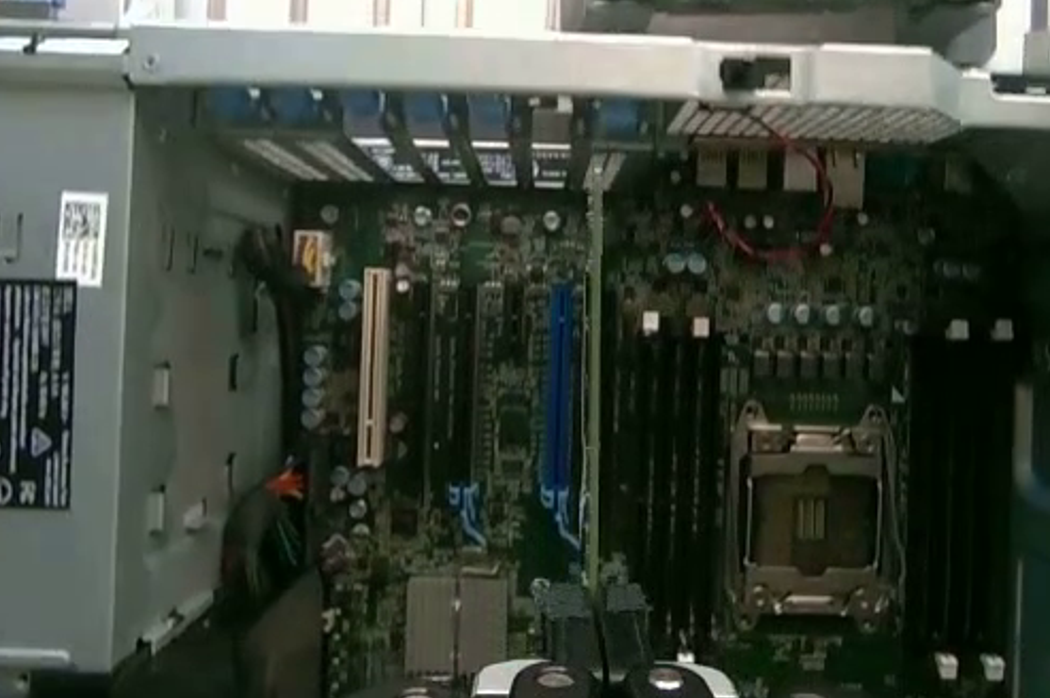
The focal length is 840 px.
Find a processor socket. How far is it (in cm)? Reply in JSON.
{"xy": [804, 486], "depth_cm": 37.4}
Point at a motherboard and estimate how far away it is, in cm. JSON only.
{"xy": [652, 384], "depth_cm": 37.5}
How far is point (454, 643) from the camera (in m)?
0.367
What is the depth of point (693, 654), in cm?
37.2
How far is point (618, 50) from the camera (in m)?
0.230
